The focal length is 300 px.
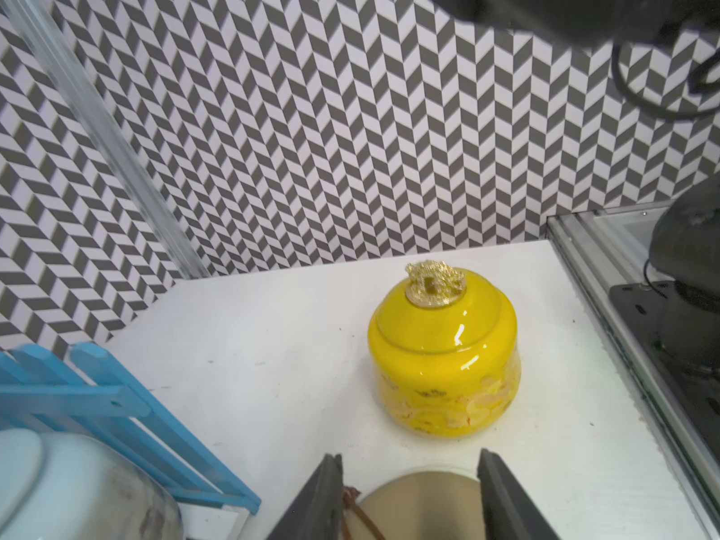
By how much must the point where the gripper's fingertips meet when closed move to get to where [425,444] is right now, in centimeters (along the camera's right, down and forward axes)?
(4.4, 8.0, 14.9)

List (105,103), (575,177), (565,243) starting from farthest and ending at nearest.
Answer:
1. (105,103)
2. (575,177)
3. (565,243)

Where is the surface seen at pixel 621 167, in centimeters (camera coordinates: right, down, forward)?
(40.7, -15.1, 43.4)

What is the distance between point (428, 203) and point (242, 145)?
0.336 metres

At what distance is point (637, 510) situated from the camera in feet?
0.541

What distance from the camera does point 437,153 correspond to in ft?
1.637

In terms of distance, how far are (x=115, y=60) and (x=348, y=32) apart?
0.362m

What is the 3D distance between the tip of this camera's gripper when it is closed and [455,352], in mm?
125

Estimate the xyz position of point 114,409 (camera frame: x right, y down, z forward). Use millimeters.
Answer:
(-131, 71, 177)

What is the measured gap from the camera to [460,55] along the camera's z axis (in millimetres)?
428

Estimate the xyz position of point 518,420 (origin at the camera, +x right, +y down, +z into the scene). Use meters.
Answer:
(0.133, 0.118, 0.232)

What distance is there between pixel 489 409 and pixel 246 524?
0.668ft

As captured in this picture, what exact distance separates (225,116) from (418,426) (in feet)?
1.761

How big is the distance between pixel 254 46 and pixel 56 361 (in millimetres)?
458

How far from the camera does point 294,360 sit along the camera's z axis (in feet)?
1.216

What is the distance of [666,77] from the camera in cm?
36.4

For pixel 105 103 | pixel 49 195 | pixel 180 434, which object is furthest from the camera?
pixel 105 103

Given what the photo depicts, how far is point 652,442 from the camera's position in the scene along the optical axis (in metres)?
0.191

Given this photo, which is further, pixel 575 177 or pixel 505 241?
pixel 505 241

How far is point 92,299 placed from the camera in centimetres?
52.5

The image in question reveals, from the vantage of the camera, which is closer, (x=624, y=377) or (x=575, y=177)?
(x=624, y=377)

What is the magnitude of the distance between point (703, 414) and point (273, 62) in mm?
613

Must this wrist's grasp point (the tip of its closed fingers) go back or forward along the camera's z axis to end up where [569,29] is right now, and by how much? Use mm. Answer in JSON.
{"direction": "back", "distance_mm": 20}

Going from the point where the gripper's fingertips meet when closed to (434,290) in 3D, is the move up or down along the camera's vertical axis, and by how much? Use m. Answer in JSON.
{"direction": "up", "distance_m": 0.041}

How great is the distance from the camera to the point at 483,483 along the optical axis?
0.247 ft

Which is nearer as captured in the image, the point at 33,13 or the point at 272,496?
the point at 272,496

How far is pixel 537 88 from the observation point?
0.419 metres
